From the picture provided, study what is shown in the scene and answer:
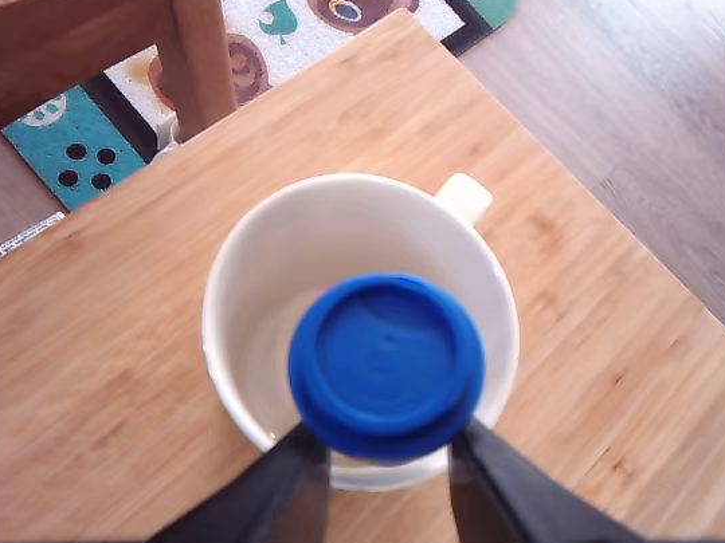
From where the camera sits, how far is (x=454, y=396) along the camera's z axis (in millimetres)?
96

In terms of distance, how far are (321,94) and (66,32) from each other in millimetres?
119

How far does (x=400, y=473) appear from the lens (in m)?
0.142

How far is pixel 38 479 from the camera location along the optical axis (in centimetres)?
19.6

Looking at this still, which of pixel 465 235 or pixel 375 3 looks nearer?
pixel 465 235

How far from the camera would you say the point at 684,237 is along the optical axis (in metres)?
1.103

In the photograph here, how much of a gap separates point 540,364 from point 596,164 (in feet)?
3.171

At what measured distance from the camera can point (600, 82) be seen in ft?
3.859

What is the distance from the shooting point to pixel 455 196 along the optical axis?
184 mm

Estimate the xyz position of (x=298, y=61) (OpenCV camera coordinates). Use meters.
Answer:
(-0.106, -0.350, 1.017)

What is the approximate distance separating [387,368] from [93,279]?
0.524 ft

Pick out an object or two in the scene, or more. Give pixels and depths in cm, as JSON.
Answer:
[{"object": "blue coffee capsule", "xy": [387, 365], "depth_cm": 9.9}, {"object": "green coffee cup", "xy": [239, 288], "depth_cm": 16.6}, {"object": "patterned mat", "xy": [330, 3], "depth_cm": 106.4}]

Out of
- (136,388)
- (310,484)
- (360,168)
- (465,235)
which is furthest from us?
(360,168)

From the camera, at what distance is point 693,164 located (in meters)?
1.164

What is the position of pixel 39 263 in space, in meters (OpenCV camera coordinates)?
(-0.116, -0.003, 0.220)

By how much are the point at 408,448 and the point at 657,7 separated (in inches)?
57.15

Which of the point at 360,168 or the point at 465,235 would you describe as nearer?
the point at 465,235

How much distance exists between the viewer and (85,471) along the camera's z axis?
0.200 m
